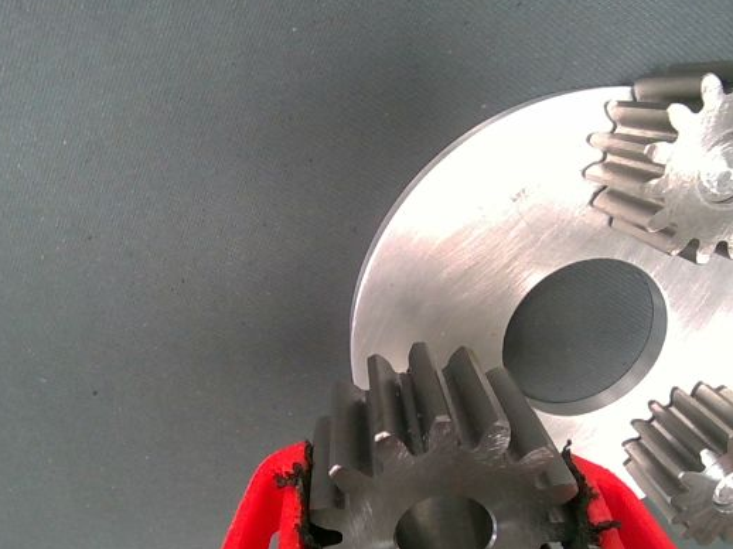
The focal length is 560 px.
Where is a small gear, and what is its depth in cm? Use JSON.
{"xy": [443, 483], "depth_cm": 8.0}
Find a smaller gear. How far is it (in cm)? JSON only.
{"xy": [719, 469], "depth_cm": 14.7}
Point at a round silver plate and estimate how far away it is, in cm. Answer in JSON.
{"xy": [495, 214], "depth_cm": 14.1}
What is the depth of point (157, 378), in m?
0.16
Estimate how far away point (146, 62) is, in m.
0.13
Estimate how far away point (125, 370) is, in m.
0.16
